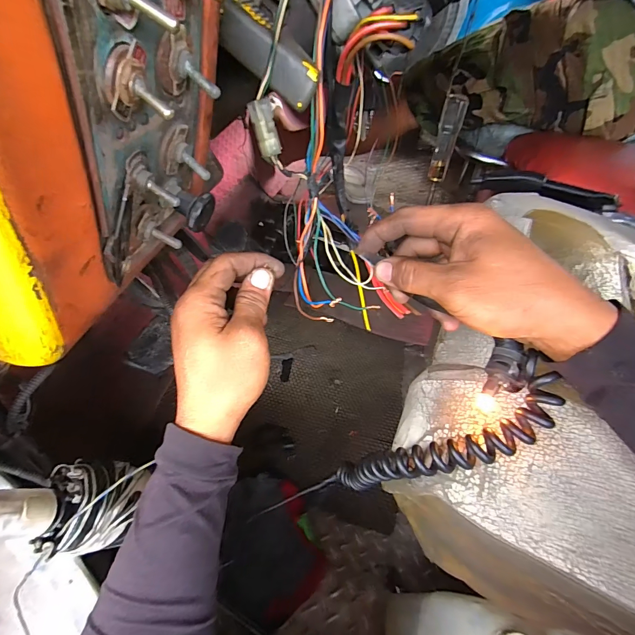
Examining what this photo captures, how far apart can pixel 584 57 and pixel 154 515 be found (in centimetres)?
90.3

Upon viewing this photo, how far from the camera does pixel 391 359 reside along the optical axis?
0.696 m

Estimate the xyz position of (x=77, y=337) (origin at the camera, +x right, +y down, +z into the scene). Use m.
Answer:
(-0.142, 0.012, 0.213)

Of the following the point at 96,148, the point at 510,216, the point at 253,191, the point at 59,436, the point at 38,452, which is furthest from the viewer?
the point at 253,191

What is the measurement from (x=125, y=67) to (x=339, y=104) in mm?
199

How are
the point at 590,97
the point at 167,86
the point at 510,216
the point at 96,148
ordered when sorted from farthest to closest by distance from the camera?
the point at 590,97, the point at 510,216, the point at 167,86, the point at 96,148

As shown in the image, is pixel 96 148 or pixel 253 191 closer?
pixel 96 148

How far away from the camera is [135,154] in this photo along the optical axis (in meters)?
0.180

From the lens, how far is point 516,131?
0.779 metres

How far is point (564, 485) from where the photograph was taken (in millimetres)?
246

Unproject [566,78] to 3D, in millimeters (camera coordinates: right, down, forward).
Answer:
(450, -433, 651)

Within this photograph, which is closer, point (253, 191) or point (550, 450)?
point (550, 450)

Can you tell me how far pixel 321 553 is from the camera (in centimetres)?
49.2

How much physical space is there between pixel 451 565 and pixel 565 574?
76 millimetres

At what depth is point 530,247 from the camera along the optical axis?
216 mm

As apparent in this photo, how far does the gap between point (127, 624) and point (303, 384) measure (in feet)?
1.555

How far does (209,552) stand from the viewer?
23.8 cm

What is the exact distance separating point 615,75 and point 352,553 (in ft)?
2.928

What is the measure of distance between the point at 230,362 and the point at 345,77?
231 mm

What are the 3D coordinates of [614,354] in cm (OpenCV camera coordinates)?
(16.3, 2.0, 19.8)

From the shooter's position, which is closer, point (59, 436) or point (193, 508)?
point (193, 508)

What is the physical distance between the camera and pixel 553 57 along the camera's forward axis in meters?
0.646

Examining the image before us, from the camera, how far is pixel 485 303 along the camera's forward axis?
0.711 feet
